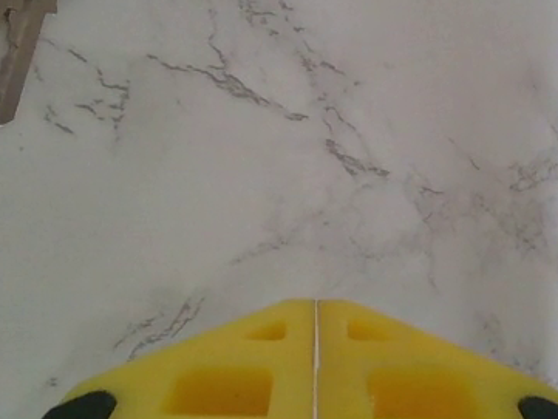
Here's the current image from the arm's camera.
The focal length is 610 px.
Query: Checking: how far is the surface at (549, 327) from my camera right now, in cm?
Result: Close to 28.5 cm.
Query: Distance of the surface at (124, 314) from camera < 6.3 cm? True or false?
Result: False
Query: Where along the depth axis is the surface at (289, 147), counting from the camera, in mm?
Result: It's 152 mm away.
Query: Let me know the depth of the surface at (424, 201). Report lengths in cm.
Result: It's about 19.6 cm away.
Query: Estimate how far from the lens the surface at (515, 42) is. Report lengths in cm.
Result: Approximately 22.3 cm.
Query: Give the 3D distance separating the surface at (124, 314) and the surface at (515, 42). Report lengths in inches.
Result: Around 7.0 in, point to point.
